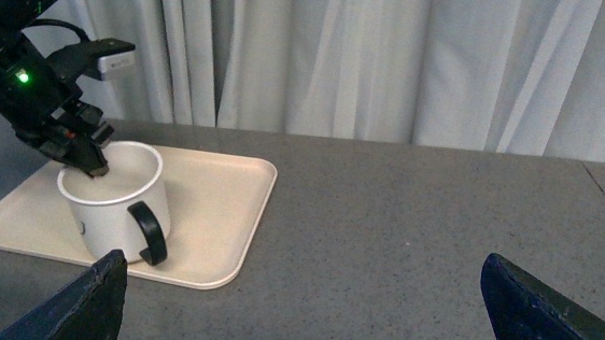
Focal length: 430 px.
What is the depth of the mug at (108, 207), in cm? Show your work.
Real size ≈ 8.6 cm
Edges: (72, 212), (166, 199)
Size in pixels = sqrt((166 - 72)^2 + (212 - 199)^2) = 95 px
Depth = focal length * real size / size in pixels = 430 * 8.6 / 95 = 38.9 cm
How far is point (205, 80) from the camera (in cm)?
64.8
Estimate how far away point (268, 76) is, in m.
0.65
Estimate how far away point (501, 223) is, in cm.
48.5
